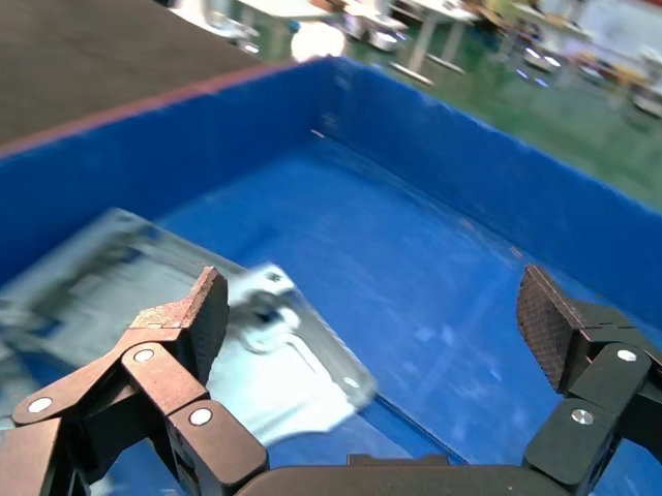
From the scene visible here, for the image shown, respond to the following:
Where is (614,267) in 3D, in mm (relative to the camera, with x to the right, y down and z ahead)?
(254, 17, 395)

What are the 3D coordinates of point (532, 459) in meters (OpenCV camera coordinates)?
(0.032, 0.033, 0.069)

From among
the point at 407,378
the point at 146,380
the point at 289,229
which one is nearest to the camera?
the point at 146,380

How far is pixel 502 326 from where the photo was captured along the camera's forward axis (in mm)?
369

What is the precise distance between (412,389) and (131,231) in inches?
8.87

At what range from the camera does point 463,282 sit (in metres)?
0.40

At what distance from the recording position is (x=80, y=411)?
90 millimetres

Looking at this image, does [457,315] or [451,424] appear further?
[457,315]

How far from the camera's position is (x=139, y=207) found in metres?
0.35

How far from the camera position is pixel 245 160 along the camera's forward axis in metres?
0.43

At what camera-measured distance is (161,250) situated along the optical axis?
12.73 inches

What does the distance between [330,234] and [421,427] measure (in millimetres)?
185

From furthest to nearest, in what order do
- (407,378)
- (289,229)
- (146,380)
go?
(289,229)
(407,378)
(146,380)

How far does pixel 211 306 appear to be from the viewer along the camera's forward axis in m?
0.13

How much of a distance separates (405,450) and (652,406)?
21.0cm

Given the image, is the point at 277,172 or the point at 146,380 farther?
the point at 277,172

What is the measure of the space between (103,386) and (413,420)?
23.9 centimetres

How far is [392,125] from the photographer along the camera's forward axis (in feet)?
1.54

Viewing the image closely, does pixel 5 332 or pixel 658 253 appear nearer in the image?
pixel 5 332

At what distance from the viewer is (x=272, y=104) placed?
0.43 m

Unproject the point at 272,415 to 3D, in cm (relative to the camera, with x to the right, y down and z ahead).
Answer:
(-3.5, 10.2, 27.2)

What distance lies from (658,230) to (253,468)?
407mm

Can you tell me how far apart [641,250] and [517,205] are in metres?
0.11
